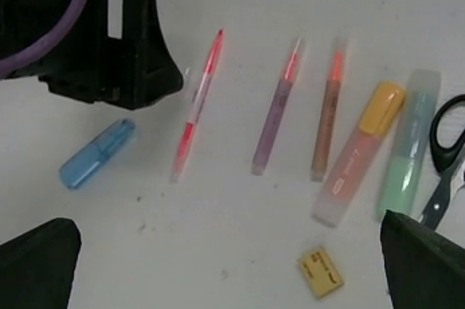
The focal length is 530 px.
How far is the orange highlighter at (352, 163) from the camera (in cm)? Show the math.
Physical size: about 12.0 cm
Edge pixels: (321, 222), (394, 84)
Size in the image = sqrt((394 - 321)^2 + (222 - 84)^2) = 156 px
Depth = focal length * physical size / size in the image = 530 * 12.0 / 156 = 40.8 cm
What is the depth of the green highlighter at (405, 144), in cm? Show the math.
Physical size: about 2.3 cm
Edge pixels: (394, 142), (425, 150)
Size in the image = sqrt((425 - 394)^2 + (150 - 142)^2) = 32 px
Depth = focal length * physical size / size in the image = 530 * 2.3 / 32 = 38.1 cm
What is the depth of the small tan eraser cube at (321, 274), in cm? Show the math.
Physical size: about 3.3 cm
Edge pixels: (309, 251), (331, 292)
Size in the image = sqrt((331 - 309)^2 + (292 - 251)^2) = 47 px
Depth = focal length * physical size / size in the image = 530 * 3.3 / 47 = 37.2 cm
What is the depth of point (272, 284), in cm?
41.5
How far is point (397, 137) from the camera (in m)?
0.40
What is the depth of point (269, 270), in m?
0.42
